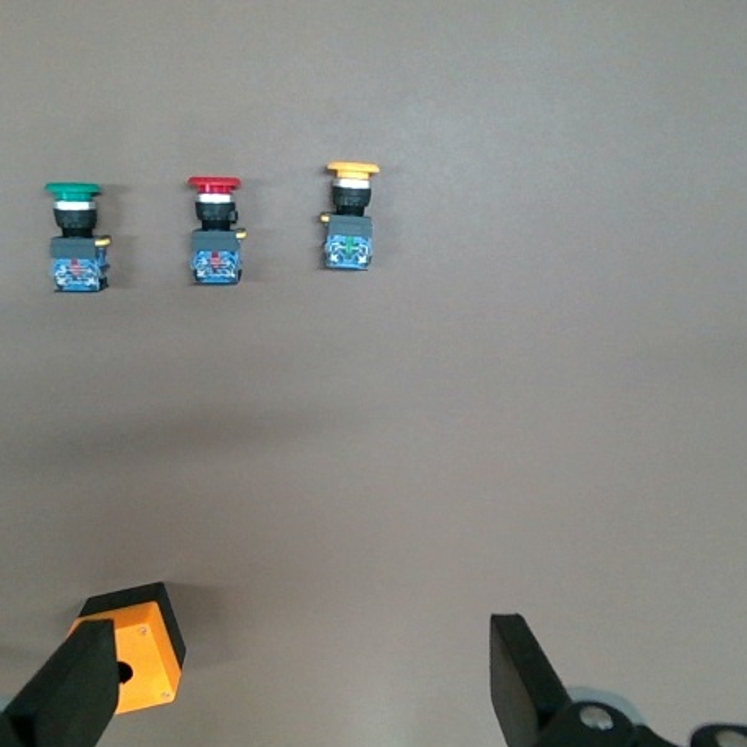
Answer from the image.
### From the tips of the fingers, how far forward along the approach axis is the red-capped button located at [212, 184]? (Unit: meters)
0.311

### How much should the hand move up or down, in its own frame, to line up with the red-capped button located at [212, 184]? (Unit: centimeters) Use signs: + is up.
17.6

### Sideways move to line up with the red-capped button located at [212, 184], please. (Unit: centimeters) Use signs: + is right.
-8.1

